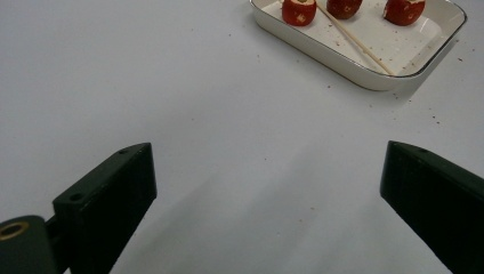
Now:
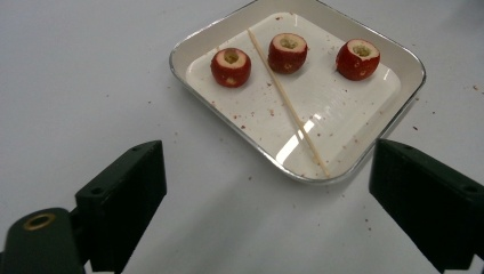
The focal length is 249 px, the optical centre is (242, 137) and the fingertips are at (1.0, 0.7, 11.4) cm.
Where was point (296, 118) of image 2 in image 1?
[361, 45]
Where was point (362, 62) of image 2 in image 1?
[411, 5]
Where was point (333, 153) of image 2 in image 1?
[396, 71]
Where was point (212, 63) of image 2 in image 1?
[284, 4]
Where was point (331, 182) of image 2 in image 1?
[401, 78]
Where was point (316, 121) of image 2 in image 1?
[376, 51]
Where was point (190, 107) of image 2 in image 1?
[265, 39]
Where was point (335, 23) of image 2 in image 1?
out of view
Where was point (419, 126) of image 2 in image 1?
[463, 58]
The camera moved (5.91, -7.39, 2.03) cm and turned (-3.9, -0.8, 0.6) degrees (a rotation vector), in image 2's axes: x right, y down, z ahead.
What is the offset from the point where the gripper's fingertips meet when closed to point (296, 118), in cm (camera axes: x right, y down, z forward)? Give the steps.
In image 1: (361, 45)
Lens distortion: small
With the camera's turn undone = (361, 45) rotated by (3.9, 0.8, -0.6) degrees = (368, 23)
Shift in y = 23 − 118 = -95 px
Pixels from centre = 23 − 137 = -114 px
Depth = (focal length × move down − pixels from centre × move ahead) ÷ shift = (249 × (-7.39) − (-114) × 2.03) ÷ (-95) = (-1840.11 − (-231.42)) ÷ (-95) = -1608.69 ÷ (-95) = 16.9 cm
Right of the camera = (x − centre x) × depth ÷ focal length = (296 − 242) × 16.9 ÷ 249 = 3.7 cm
Down from the camera = (y − centre y) × depth ÷ focal length = (118 − 137) × 16.9 ÷ 249 = -1.3 cm
Offset = (right, down, depth) − fingertips = (3.7, -1.3, 16.9) − (1.0, 0.7, 11.4) = (2.7, -2.0, 5.5) cm
Between the fingers? no
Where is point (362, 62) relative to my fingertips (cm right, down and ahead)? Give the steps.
In image 1: (411, 5)
Lens distortion: small
With the camera's turn undone = (411, 5) rotated by (3.9, 0.8, -0.6) degrees = (422, -21)
Shift in y = -21 − 62 = -83 px
Pixels from centre = -21 − 137 = -158 px
Depth = (focal length × move down − pixels from centre × move ahead) ÷ shift = (249 × (-7.39) − (-158) × 2.03) ÷ (-83) = (-1840.11 − (-320.74)) ÷ (-83) = -1519.37 ÷ (-83) = 18.3 cm
Right of the camera = (x − centre x) × depth ÷ focal length = (362 − 242) × 18.3 ÷ 249 = 8.8 cm
Down from the camera = (y − centre y) × depth ÷ focal length = (62 − 137) × 18.3 ÷ 249 = -5.5 cm
Offset = (right, down, depth) − fingertips = (8.8, -5.5, 18.3) − (1.0, 0.7, 11.4) = (7.8, -6.2, 6.9) cm
Between the fingers? no
